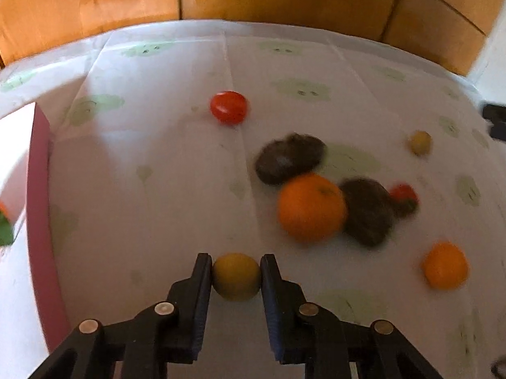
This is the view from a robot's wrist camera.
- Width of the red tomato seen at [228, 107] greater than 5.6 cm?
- No
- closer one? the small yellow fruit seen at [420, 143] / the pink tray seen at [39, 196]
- The pink tray is closer to the camera.
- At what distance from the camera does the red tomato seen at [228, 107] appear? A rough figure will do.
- The red tomato seen at [228, 107] sits about 7 in away.
